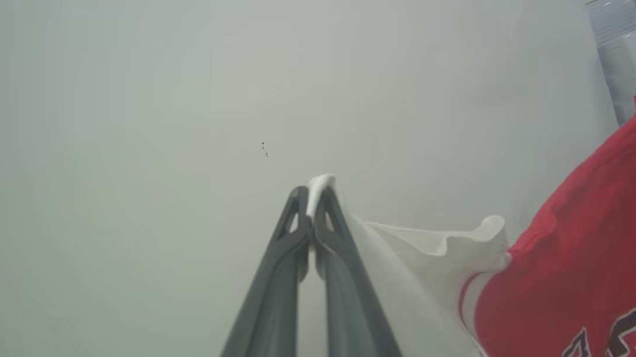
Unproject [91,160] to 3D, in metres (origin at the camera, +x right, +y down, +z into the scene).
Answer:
(-0.457, -0.036, 0.577)

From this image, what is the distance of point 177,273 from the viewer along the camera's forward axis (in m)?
0.588

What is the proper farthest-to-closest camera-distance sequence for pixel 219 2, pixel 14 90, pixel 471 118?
pixel 471 118, pixel 219 2, pixel 14 90

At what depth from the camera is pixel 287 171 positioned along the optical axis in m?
0.655

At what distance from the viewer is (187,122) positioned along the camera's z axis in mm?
625

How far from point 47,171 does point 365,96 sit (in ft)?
2.289

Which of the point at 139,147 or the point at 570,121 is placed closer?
the point at 139,147

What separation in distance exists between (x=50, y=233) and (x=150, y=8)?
0.523 meters

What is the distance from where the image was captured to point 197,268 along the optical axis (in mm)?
596

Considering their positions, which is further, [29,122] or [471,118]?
[471,118]

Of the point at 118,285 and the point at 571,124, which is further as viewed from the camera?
the point at 571,124

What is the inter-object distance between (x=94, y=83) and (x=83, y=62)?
0.055 metres

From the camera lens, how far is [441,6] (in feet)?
2.411

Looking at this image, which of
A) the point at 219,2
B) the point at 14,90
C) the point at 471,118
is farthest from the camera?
the point at 471,118

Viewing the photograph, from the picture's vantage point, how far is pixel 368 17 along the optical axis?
740mm

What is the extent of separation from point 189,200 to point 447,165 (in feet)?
2.041

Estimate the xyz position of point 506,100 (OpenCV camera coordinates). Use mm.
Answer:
(537, -223, 798)

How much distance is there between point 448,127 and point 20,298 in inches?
39.35

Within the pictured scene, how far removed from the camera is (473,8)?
747 mm

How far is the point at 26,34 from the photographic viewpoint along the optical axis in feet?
1.677

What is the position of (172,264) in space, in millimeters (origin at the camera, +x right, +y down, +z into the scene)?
(-295, 174, 587)

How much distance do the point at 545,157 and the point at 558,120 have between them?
133mm

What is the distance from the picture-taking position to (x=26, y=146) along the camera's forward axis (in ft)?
1.817
